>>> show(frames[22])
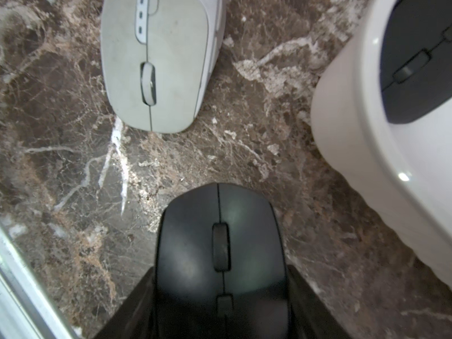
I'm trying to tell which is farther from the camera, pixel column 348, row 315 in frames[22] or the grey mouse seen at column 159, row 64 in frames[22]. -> pixel column 348, row 315 in frames[22]
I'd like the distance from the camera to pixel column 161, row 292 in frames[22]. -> 3 inches
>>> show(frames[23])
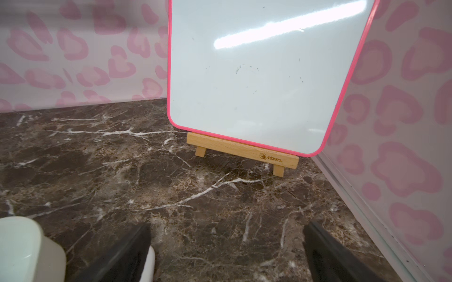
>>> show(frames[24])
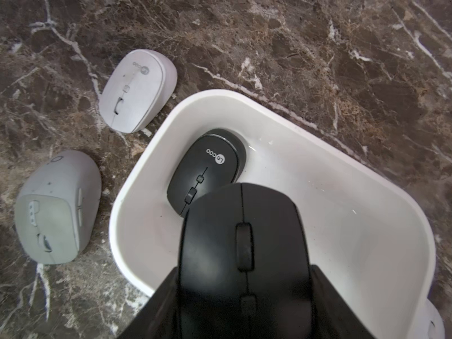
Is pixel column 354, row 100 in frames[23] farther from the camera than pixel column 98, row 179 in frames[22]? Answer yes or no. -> yes
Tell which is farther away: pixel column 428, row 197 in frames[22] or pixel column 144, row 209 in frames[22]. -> pixel column 144, row 209 in frames[22]
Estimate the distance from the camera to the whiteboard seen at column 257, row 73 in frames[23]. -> 10 inches
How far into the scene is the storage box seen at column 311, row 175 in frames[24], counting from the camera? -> 8 inches
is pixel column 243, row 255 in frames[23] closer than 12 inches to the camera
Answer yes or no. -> yes
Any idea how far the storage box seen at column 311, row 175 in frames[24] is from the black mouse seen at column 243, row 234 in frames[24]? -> 6 inches
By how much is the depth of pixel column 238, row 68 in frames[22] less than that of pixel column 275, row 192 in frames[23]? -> 6 inches
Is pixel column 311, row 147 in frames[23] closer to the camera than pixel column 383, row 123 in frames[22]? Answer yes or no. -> no
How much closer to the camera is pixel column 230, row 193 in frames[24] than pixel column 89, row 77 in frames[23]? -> 13 inches
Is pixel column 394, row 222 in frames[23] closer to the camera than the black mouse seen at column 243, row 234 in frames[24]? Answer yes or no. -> no
